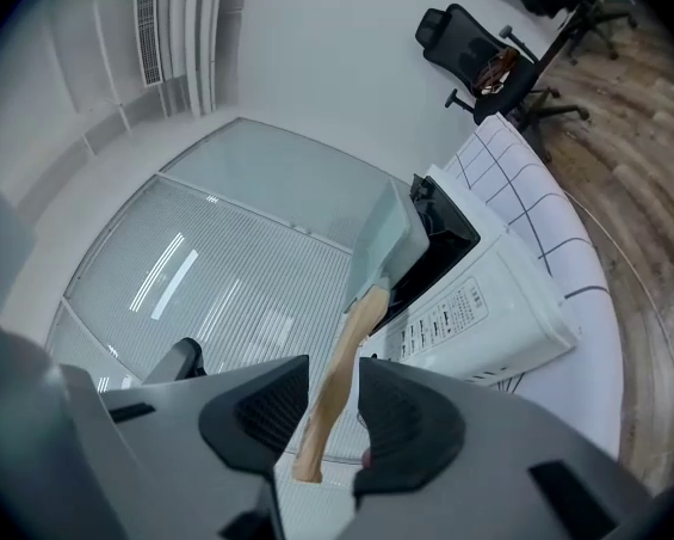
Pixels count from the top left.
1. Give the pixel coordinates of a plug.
not found
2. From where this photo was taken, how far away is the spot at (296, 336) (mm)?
~813 mm
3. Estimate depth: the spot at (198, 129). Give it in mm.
~1236 mm
